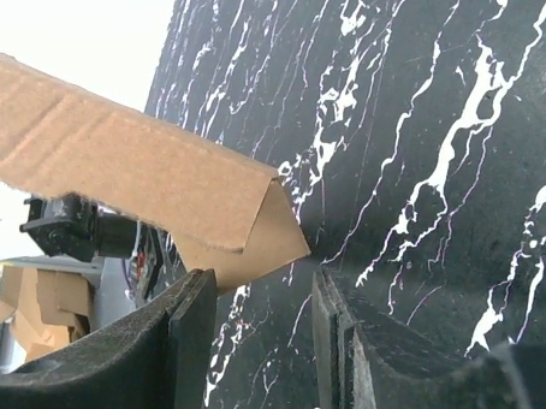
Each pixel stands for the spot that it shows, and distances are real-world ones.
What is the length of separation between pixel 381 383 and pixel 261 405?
26.3cm

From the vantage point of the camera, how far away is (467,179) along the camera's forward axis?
0.645 ft

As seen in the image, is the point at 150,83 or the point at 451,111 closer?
the point at 451,111

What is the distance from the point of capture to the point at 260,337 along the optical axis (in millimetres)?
332

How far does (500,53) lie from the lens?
7.61 inches

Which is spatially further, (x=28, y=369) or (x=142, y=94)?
(x=142, y=94)

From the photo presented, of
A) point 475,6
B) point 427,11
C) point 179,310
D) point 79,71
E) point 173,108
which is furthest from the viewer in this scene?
point 79,71

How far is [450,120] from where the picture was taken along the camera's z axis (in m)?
0.211

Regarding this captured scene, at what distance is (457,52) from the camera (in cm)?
21.5

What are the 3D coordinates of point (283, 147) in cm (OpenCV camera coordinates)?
(0.8, -4.2, 35.1)

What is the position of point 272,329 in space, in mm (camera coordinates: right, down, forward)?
(0, 84, 318)

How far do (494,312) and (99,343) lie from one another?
5.71 inches

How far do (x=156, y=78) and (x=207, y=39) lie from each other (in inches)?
10.06

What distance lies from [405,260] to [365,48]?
0.436 ft

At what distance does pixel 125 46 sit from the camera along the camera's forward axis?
0.827m

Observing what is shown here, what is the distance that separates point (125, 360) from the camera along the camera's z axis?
0.077 meters

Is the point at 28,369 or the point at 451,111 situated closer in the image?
the point at 28,369

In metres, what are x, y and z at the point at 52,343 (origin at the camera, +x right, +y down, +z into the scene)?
(-0.421, 0.265, 0.900)

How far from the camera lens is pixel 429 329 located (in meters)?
0.199

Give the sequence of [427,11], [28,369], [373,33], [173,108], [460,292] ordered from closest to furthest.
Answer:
[28,369] → [460,292] → [427,11] → [373,33] → [173,108]

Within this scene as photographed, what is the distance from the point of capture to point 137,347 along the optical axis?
8.4 centimetres

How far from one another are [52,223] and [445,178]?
0.515 metres

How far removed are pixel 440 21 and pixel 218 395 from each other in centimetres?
31.0
